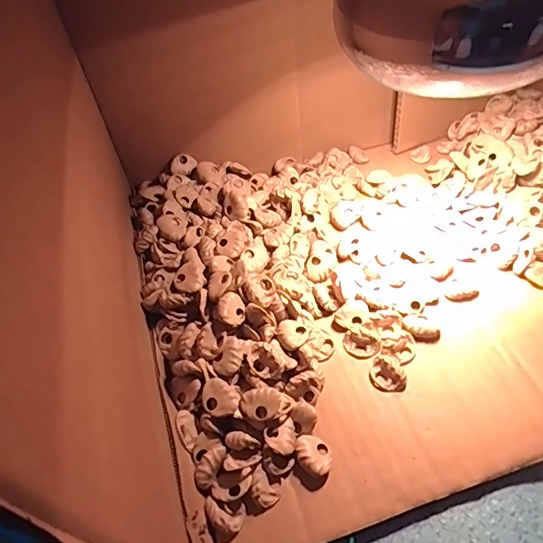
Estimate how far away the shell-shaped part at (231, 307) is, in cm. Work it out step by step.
Opposite edges: (232, 292), (232, 327)
Actual size ≈ 2.3 cm
Apparent size = 327 − 292 = 35 px
Focal length ≈ 460 px
Distance from the camera = focal length × actual size ÷ apparent size = 460 × 2.3 ÷ 35 = 30.2 cm
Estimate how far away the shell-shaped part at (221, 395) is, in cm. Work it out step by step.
Opposite edges: (218, 377), (218, 417)
Actual size ≈ 2.3 cm
Apparent size = 417 − 377 = 40 px
Distance from the camera = focal length × actual size ÷ apparent size = 460 × 2.3 ÷ 40 = 26.4 cm
